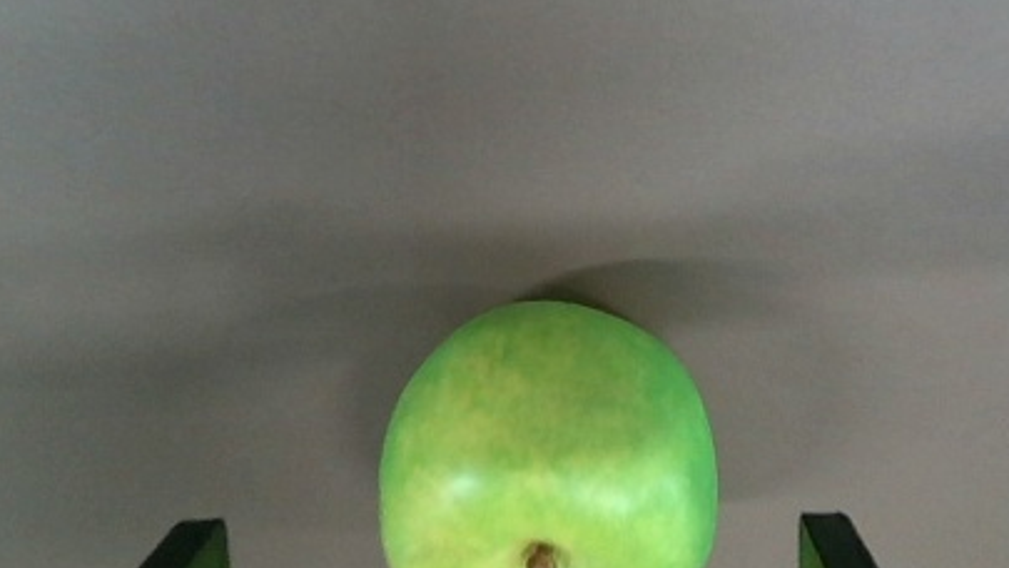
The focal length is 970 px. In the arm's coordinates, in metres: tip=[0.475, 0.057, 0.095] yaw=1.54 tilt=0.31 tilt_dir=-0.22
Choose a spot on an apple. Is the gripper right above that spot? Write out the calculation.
Apple: at (551, 477)
Where the gripper would land: (542, 348)
Error right in the picture ≈ 0.004 m
Error up in the picture ≈ -0.017 m
Picture right, in the arm's axes = (cos(yaw), sin(yaw)) = (cos(1.54), sin(1.54)) = (0.031, 1.000)
Picture up, in the arm's axes = (-sin(yaw), cos(yaw)) = (-1.000, 0.031)
Move = error right × picture right + error up × picture up = 0.004 × (0.031, 1.000) + (-0.017) × (-1.000, 0.031) = (0.017, 0.003) m
Goal = tip + move = (0.475, 0.057) + (0.017, 0.003) = (0.492, 0.060) m
Distance to move = √(0.017² + 0.003²) = 0.017 m
Lined up (within 0.02 m)? 0.017 < 0.02, so yes
